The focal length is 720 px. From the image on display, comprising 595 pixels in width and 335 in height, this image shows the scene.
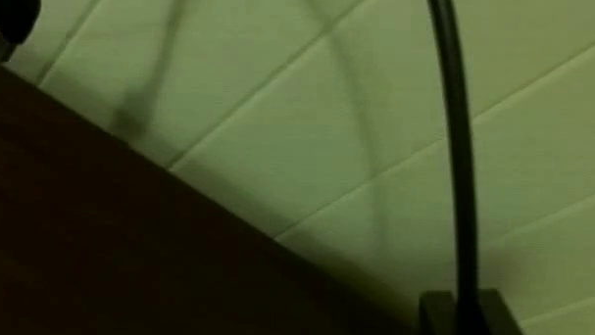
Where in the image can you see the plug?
(14, 7)

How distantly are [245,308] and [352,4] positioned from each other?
174 millimetres

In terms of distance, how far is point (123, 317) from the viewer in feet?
1.153

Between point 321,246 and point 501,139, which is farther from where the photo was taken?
point 321,246

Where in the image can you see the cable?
[455, 105]

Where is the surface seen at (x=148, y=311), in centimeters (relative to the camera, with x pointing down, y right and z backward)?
(7.3, -7.5, -36.2)

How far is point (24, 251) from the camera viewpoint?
0.336m

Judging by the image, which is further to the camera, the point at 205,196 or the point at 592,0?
the point at 205,196

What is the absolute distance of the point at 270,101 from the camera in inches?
15.26

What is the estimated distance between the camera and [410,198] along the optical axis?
0.419 meters

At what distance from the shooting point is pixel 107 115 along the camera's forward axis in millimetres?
421

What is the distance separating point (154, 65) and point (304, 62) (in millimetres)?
81

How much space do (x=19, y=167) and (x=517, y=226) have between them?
27.2 centimetres

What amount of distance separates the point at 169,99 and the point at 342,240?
0.142 meters

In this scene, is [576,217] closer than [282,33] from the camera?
No

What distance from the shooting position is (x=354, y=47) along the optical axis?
0.351m

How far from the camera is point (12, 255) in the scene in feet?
1.085

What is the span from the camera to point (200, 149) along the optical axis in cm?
42.6

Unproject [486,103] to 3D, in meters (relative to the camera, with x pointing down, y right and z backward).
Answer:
(-0.031, 0.094, -0.357)
